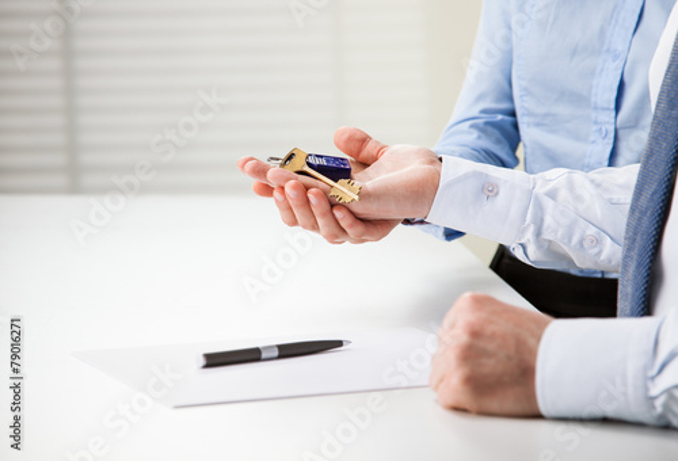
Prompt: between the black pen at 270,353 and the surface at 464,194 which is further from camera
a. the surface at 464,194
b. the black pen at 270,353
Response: a

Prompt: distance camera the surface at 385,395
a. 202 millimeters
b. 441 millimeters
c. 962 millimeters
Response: c

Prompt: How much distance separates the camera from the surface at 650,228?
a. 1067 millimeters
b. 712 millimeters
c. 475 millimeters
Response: a

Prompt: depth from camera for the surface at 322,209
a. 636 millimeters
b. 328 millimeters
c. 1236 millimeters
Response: c

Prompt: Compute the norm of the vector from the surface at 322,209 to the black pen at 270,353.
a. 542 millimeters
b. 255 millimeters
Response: b

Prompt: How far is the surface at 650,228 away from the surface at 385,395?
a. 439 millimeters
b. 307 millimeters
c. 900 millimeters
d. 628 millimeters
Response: b

